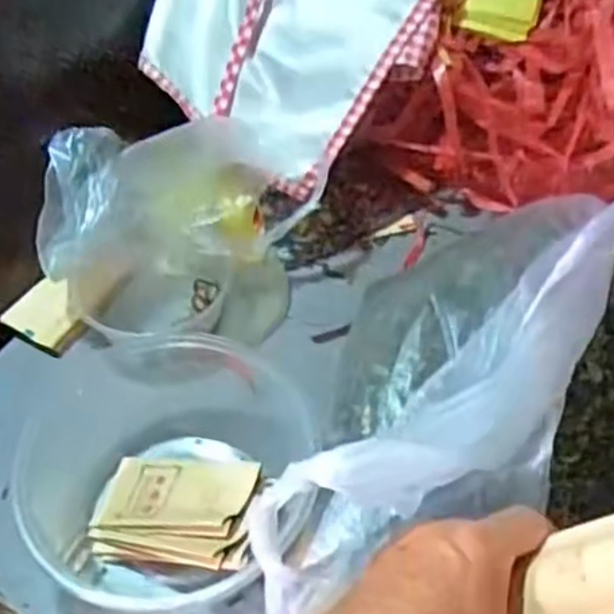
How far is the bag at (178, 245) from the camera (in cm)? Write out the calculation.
Opposite edges: (37, 227), (283, 229)
Real size ≈ 17.5 cm
Apparent size = √((283 − 37)² + (229 − 227)²) = 246 px
Focal length ≈ 820 px
Distance = focal length × real size ÷ apparent size = 820 × 17.5 ÷ 246 = 58.3 cm
